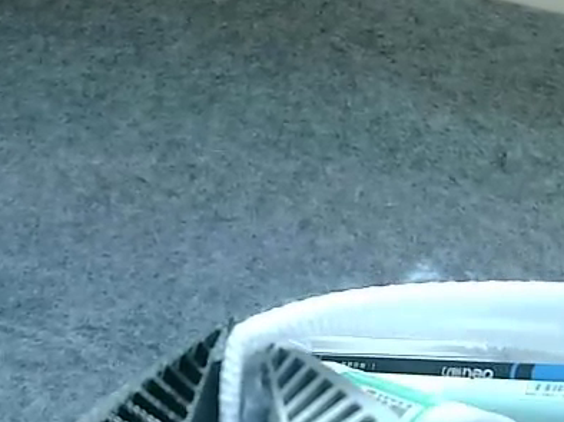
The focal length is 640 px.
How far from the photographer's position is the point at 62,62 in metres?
0.325

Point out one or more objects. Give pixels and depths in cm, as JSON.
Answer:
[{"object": "grey desk", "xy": [19, 119], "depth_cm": 30.8}]

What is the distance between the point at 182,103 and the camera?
32.6 cm

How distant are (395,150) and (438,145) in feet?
0.080

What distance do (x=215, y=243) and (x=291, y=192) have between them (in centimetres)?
4.7

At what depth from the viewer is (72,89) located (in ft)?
1.049

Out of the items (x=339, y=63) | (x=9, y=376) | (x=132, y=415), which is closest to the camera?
(x=132, y=415)

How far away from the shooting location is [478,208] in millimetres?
331

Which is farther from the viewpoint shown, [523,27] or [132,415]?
[523,27]

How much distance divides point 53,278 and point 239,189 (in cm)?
9.4

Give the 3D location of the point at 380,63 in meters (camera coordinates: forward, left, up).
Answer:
(0.359, -0.053, 0.080)

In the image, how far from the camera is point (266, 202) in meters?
0.311

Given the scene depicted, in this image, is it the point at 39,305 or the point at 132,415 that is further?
the point at 39,305

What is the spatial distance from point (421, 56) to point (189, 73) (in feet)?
0.423

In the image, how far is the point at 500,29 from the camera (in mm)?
384

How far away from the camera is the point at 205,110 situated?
0.327 metres

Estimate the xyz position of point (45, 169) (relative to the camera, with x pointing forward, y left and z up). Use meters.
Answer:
(0.298, 0.110, 0.019)

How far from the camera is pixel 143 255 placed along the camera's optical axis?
11.32 inches
